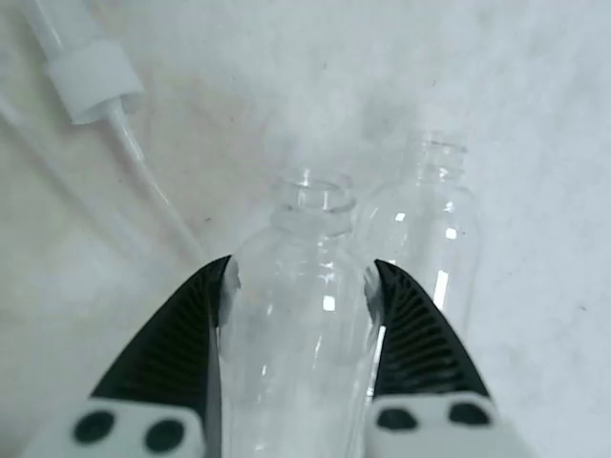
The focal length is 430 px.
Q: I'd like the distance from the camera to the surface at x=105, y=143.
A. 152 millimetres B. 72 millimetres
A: A
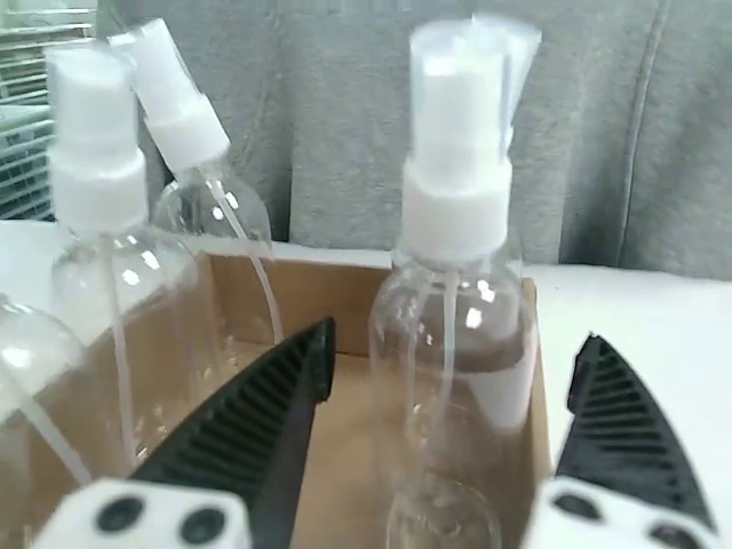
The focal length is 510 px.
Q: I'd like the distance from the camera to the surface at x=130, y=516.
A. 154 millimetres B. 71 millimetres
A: B
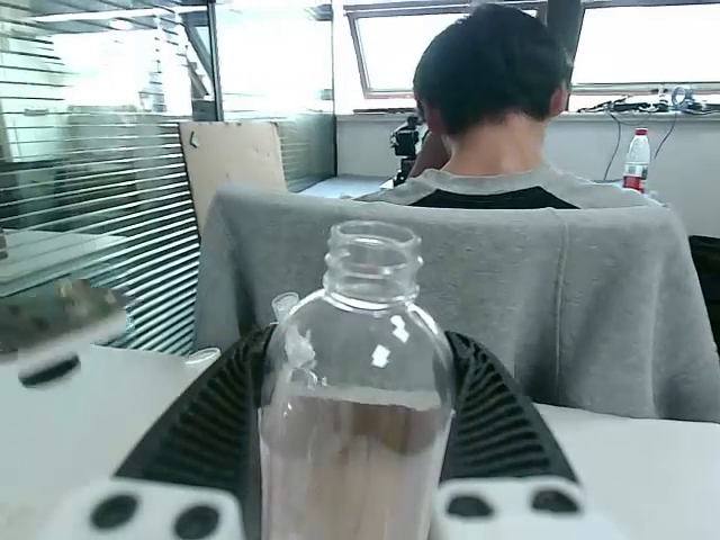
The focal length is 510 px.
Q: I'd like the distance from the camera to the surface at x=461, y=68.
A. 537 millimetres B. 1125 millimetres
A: A
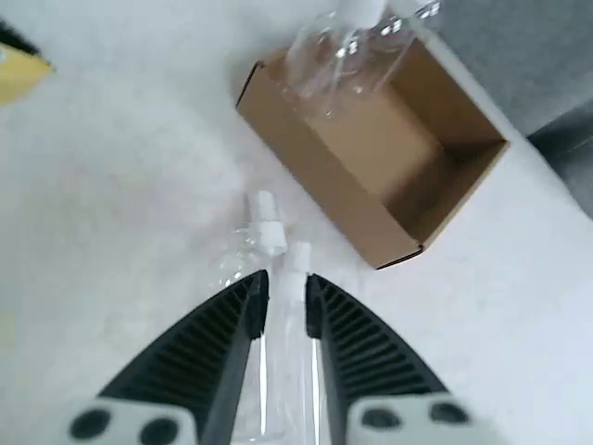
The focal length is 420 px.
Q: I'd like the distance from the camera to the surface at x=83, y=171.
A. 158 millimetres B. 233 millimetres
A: B
